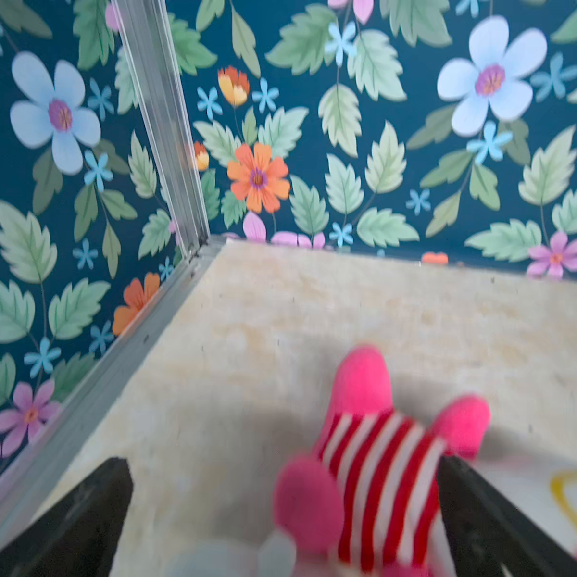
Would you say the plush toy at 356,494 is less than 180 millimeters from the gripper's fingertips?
yes

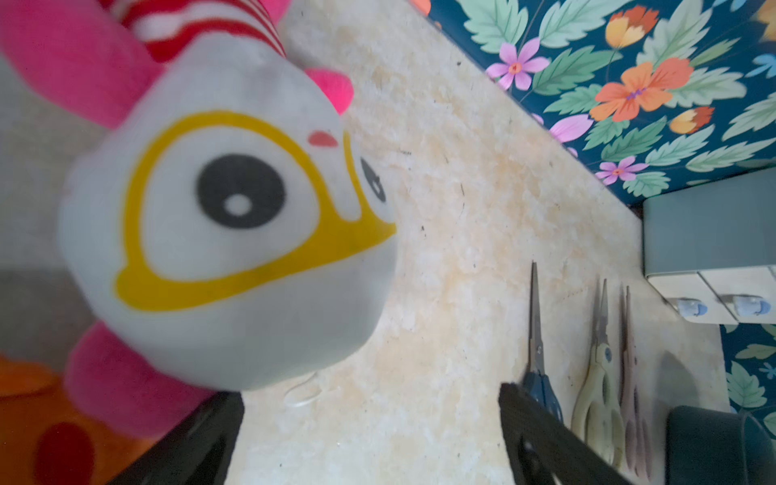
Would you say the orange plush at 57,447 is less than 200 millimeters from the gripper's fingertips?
yes

